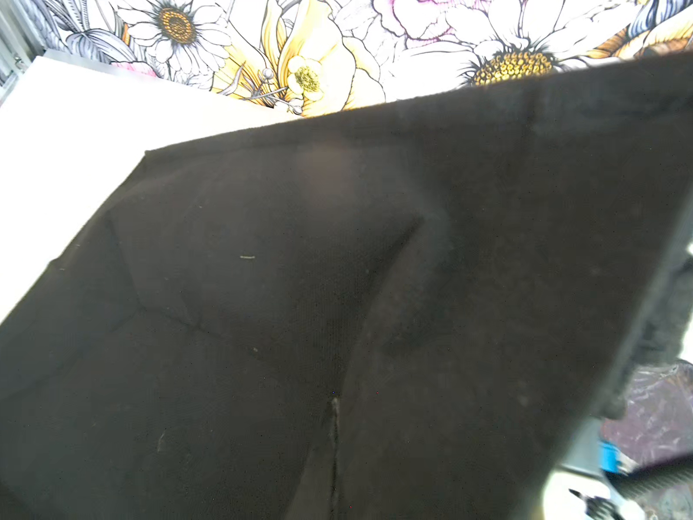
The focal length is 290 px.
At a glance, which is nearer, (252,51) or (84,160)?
(84,160)

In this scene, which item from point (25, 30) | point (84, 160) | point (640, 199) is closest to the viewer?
point (640, 199)

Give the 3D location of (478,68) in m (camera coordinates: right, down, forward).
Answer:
(0.184, -0.251, 0.401)

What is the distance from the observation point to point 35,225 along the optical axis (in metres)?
0.280

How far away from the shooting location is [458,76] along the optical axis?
411 millimetres

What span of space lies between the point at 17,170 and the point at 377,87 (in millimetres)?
433

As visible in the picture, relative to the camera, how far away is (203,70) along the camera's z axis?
1.326ft

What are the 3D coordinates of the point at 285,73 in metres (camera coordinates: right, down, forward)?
(-0.088, -0.249, 0.409)

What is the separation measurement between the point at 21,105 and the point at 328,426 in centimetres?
47.8

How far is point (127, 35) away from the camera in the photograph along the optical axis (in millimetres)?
365

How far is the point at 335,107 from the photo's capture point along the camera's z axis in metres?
0.453

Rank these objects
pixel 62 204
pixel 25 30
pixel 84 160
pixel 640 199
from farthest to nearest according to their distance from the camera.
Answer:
1. pixel 25 30
2. pixel 84 160
3. pixel 62 204
4. pixel 640 199

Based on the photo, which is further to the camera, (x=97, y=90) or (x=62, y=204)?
(x=97, y=90)

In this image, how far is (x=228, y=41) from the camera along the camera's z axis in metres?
0.372

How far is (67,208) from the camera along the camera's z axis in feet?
0.967

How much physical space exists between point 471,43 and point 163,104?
408 mm

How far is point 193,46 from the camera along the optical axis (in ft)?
1.233

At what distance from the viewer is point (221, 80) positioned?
41.7 centimetres

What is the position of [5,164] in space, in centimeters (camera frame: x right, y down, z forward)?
(-34.8, -9.2, 29.3)

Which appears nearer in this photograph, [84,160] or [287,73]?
[84,160]

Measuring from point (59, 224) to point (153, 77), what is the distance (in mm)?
245

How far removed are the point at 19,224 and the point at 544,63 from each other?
636mm

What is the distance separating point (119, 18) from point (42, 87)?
0.119 meters
